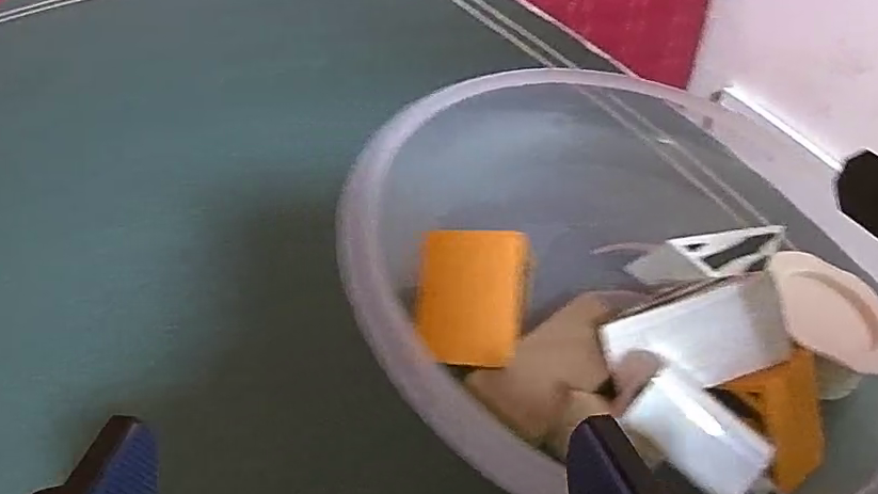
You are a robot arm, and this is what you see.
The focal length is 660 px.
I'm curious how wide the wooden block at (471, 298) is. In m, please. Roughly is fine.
0.03 metres
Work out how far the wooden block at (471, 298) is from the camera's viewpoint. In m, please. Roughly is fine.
0.19 metres
